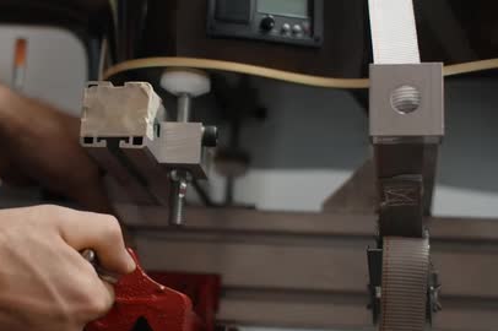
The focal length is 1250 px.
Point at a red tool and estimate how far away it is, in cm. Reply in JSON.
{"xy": [155, 313], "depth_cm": 72.9}
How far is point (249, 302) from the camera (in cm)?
99.5
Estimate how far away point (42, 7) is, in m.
1.10
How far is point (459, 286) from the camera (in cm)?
94.6
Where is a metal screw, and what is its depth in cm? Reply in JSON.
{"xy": [178, 195], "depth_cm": 82.2}
